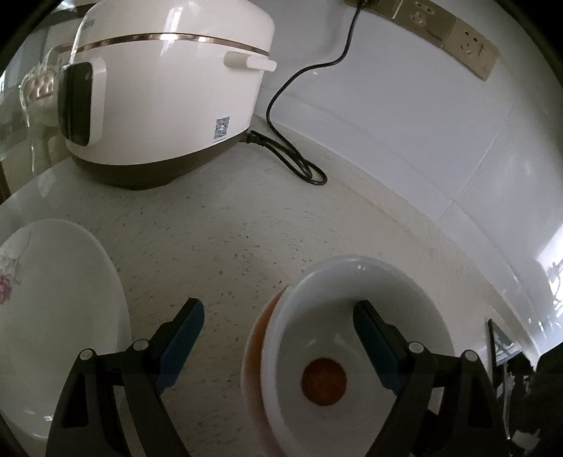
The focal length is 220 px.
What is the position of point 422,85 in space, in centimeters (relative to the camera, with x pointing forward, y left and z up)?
(20.2, -20.8, 22.4)

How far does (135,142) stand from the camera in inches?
5.10

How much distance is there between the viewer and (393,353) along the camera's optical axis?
70mm

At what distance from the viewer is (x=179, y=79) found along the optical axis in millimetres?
117

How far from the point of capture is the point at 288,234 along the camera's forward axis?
21.4 centimetres

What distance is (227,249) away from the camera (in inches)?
7.00

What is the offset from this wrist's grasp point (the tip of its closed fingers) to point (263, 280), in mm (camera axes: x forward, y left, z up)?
(39, 12, 4)

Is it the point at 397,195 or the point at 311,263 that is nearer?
the point at 311,263

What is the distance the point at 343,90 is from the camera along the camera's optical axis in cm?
26.2

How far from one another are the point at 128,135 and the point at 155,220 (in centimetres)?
7.9

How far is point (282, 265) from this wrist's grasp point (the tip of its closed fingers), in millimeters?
58

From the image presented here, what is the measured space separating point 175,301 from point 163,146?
123mm

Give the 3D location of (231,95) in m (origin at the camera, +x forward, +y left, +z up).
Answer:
(0.174, 0.046, 0.142)

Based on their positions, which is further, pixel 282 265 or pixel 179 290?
pixel 282 265

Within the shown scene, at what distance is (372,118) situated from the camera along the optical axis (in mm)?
268

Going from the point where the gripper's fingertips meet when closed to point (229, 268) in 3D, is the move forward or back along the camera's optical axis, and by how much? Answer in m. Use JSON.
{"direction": "forward", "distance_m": 0.036}

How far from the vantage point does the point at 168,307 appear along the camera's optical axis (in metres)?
0.128

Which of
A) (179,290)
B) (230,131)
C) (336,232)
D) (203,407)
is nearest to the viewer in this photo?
(203,407)

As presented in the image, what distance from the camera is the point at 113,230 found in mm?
146

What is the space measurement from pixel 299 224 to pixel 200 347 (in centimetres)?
15.7

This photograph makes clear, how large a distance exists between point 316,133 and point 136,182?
0.275 m

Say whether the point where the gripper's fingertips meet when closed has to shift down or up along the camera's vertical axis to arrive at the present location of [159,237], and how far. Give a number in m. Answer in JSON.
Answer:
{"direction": "up", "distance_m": 0.037}

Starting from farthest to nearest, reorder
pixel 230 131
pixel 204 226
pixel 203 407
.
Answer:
pixel 230 131 → pixel 204 226 → pixel 203 407

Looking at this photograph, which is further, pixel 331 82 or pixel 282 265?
pixel 331 82

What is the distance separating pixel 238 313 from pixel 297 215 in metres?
0.132

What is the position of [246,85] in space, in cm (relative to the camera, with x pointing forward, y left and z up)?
(18.7, 3.4, 16.6)

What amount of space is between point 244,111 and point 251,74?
0.159 feet
